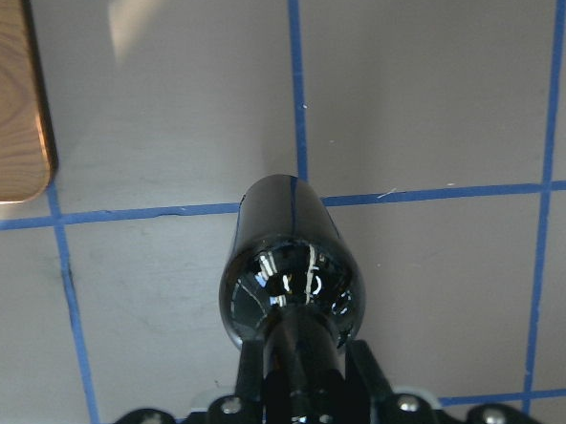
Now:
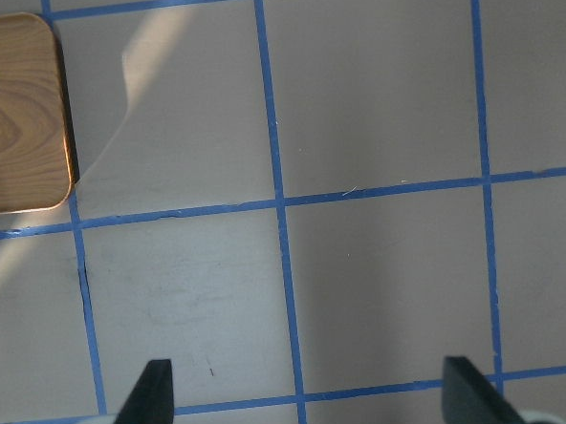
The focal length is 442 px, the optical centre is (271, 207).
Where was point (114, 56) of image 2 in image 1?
[99, 9]
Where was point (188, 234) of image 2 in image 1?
[193, 235]
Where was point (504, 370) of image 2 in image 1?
[533, 388]
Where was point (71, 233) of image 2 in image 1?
[51, 229]
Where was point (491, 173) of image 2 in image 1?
[553, 179]
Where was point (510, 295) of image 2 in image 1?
[552, 313]
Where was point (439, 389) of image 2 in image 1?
[462, 405]
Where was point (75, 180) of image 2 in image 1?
[53, 167]
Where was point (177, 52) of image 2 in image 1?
[183, 6]
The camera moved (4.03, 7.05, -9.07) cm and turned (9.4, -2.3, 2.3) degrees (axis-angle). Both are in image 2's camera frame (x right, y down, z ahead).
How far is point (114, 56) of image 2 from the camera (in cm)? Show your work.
Match in image 1: (99, 9)
Lens distortion: small
Without the rotation = (99, 9) rotated by (-9.4, 2.3, -2.3) degrees = (122, 99)
Disparity in y = 99 − 56 = 43 px
Pixels from centre = 99 − 207 = -108 px
Depth = (focal length × move down − pixels from centre × move ahead) ÷ disparity = (442 × 7.05 − (-108) × (-9.07)) ÷ 43 = (3116.1 − 979.56) ÷ 43 = 2136.54 ÷ 43 = 49.7 cm
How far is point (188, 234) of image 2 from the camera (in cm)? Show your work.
Match in image 1: (193, 235)
Lens distortion: small
Without the rotation = (193, 235) rotated by (-9.4, 2.3, -2.3) degrees = (212, 312)
Disparity in y = 312 − 234 = 78 px
Pixels from centre = 312 − 207 = 105 px
Depth = (focal length × move down − pixels from centre × move ahead) ÷ disparity = (442 × 7.05 − 105 × (-9.07)) ÷ 78 = (3116.1 − (-952.35)) ÷ 78 = 4068.45 ÷ 78 = 52.2 cm
